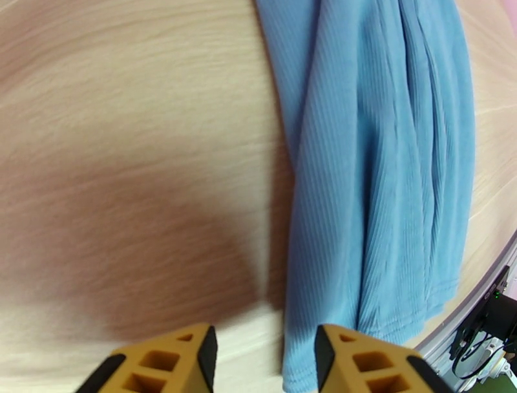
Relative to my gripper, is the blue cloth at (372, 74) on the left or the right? right
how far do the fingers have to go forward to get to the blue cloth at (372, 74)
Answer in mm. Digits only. 54
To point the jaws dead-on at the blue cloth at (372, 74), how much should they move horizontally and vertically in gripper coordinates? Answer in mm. right 44, up 87
